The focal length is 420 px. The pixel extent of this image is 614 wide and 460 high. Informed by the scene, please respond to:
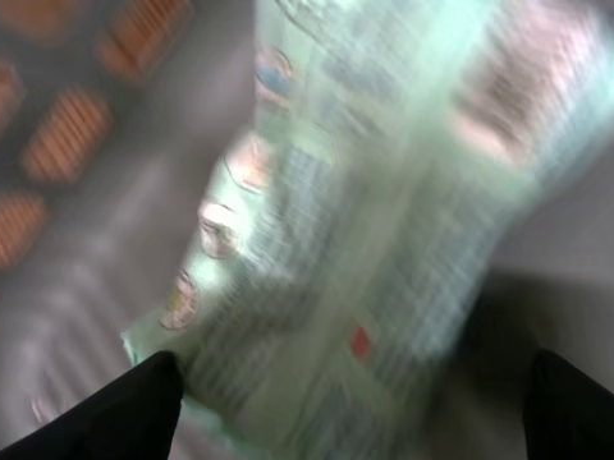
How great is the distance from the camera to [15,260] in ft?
0.479

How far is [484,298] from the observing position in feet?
0.325

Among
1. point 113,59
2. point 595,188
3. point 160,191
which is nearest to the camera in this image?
point 595,188

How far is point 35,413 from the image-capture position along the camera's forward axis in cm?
16.1

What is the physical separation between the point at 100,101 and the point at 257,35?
48 mm

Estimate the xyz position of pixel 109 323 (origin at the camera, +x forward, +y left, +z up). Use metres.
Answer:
(0.148, 0.068, -0.033)

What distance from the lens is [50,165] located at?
12.7 cm

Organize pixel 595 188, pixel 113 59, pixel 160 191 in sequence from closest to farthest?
pixel 595 188 < pixel 113 59 < pixel 160 191

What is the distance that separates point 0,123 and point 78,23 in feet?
0.108

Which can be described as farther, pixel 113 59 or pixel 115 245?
pixel 115 245

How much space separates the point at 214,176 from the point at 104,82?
0.125ft

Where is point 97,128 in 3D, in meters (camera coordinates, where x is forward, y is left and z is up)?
(0.125, 0.061, 0.030)

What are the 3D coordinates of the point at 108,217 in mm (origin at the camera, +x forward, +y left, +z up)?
(142, 66, 4)

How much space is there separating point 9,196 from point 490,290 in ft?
0.451

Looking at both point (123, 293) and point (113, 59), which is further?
point (123, 293)

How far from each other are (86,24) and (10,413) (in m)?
0.144

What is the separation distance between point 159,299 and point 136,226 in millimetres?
25

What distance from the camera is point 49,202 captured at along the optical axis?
0.447 feet

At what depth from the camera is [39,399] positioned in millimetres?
161

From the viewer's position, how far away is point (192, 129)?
0.423 feet

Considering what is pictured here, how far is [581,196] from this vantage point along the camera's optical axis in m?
0.090

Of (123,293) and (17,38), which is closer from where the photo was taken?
(17,38)

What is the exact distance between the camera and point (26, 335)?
0.159m
